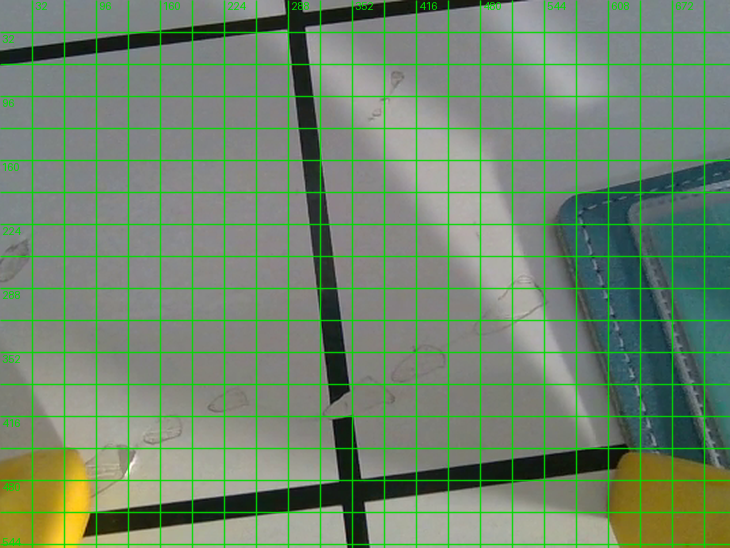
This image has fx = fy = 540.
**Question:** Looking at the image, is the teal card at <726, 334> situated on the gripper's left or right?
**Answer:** right

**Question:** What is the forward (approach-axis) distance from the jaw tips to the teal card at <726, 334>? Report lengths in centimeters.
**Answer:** 1.4 centimeters

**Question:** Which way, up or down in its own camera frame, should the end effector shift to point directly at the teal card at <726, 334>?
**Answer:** up

